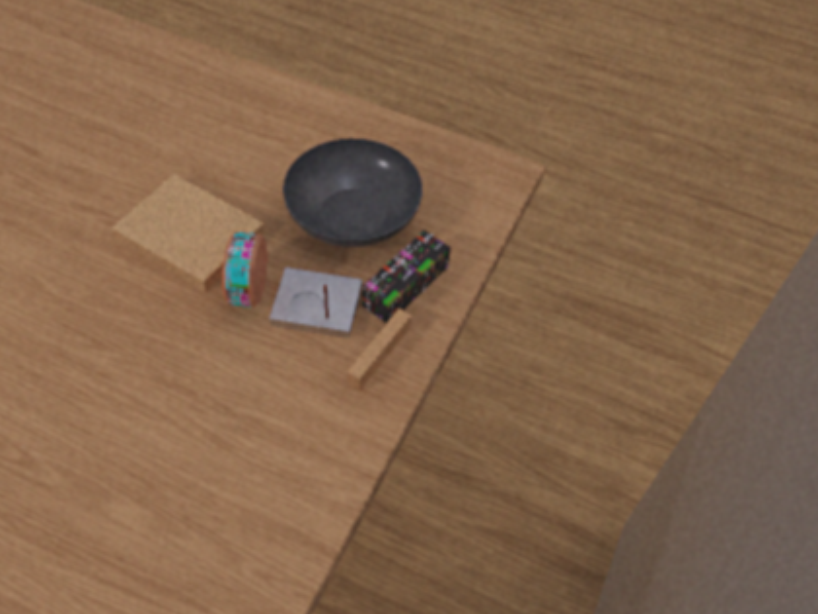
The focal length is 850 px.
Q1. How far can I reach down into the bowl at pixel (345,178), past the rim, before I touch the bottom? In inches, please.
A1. 1.9

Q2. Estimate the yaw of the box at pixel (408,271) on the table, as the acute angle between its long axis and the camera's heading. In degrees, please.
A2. 36

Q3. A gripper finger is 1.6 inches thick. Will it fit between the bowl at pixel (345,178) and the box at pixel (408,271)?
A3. No

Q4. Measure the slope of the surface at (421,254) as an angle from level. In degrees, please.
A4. 1

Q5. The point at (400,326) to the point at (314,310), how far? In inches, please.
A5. 4.1

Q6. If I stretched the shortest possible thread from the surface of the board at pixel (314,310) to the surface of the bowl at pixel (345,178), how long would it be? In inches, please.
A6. 1.4

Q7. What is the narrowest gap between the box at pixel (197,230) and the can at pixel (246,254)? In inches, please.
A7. 0.4

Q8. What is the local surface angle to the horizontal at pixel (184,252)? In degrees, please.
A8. 0

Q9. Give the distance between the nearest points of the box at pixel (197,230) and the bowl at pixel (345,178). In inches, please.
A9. 1.4

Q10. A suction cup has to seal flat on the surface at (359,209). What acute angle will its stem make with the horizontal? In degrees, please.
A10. 90

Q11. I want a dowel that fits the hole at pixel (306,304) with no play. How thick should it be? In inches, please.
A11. 1.5

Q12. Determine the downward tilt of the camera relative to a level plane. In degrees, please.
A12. 54

